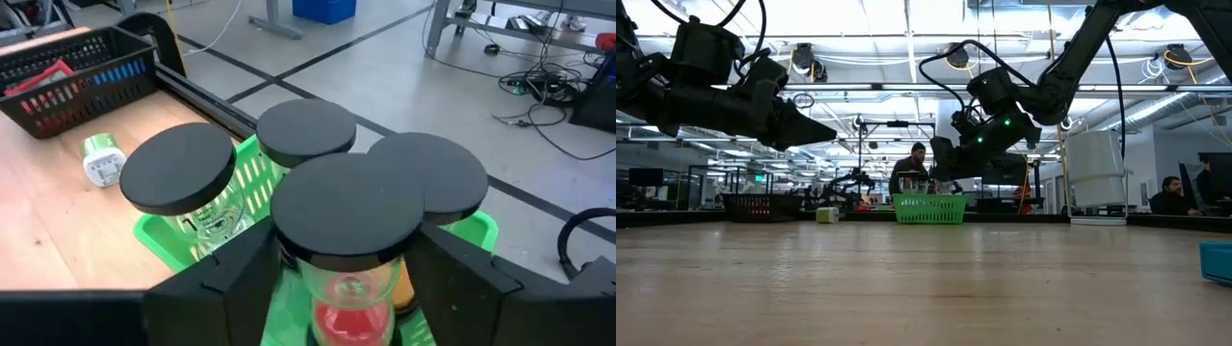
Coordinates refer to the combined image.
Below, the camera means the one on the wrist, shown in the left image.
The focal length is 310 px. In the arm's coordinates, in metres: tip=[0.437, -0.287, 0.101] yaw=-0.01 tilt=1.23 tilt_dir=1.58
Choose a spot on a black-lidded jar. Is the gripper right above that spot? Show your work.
Black-lidded jar: at (349, 208)
Spot straight below the gripper: (340, 228)
Error right in the picture ≈ 0.001 m
Error up in the picture ≈ -0.012 m, after correcting for the viewing angle (in raw pixels, the point is above the landing spot)
Picture right, in the arm's axes = (cos(yaw), sin(yaw)) = (cos(-0.01), sin(-0.01)) = (1.000, -0.010)
Picture up, in the arm's axes = (-sin(yaw), cos(yaw)) = (0.010, 1.000)
Move = error right * picture right + error up * picture up = 0.001 * (1.000, -0.010) + (-0.012) * (0.010, 1.000) = (0.001, -0.012) m
New position = tip + move = (0.437, -0.287) + (0.001, -0.012) = (0.438, -0.299) m
Distance to move = sqrt(0.001^2 + (-0.012)^2) = 0.012 m
Lined up (within 0.02 m)? 0.012 < 0.02, so yes
